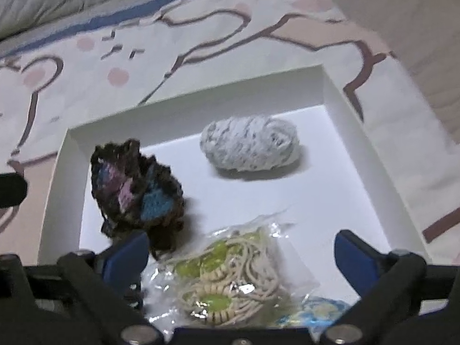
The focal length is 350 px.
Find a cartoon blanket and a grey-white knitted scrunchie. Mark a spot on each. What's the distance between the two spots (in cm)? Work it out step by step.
Cartoon blanket: pixel (266, 21), depth ~ 47.3 cm
Grey-white knitted scrunchie: pixel (256, 142), depth ~ 28.1 cm
Offset in the image plane ~ 17.7 cm
Depth offset = 47.3 - 28.1 = 19.2 cm
Straight-line distance = sqrt(offset in the image plane**2 + depth offset**2) = sqrt(17.7**2 + 19.2**2) = 26.1 cm
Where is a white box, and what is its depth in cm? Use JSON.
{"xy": [339, 186], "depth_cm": 28.6}
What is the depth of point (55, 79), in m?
0.47
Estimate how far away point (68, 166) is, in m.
0.31
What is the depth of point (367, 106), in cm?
33.4
